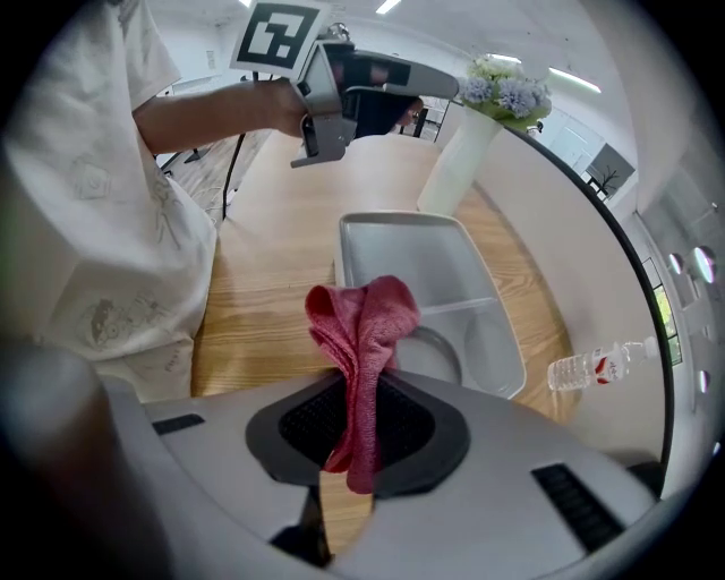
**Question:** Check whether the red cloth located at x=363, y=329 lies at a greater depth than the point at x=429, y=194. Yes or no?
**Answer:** no

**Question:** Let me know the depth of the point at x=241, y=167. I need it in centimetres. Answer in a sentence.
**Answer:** The estimated depth of the point at x=241, y=167 from the camera is 178.8 centimetres.

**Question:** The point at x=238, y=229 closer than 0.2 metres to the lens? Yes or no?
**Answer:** no

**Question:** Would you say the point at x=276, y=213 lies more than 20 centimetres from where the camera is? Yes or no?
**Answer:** yes

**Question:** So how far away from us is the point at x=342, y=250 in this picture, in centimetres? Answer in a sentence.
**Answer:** The point at x=342, y=250 appears at a camera distance of 19.0 centimetres.

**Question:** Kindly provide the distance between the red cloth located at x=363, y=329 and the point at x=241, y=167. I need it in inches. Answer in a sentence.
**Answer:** The red cloth located at x=363, y=329 and the point at x=241, y=167 sit about 114.7 inches from each other.

